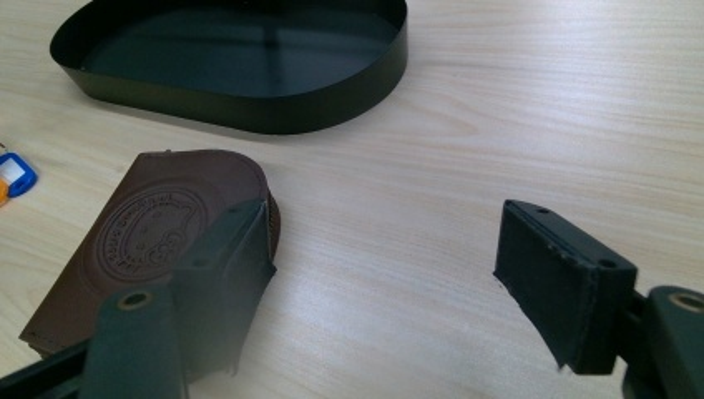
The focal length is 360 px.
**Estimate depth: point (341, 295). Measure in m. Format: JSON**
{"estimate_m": 0.159}

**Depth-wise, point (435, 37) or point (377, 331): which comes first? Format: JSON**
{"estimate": "point (377, 331)"}

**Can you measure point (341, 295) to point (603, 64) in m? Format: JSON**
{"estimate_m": 0.216}

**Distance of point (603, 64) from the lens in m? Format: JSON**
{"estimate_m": 0.224}

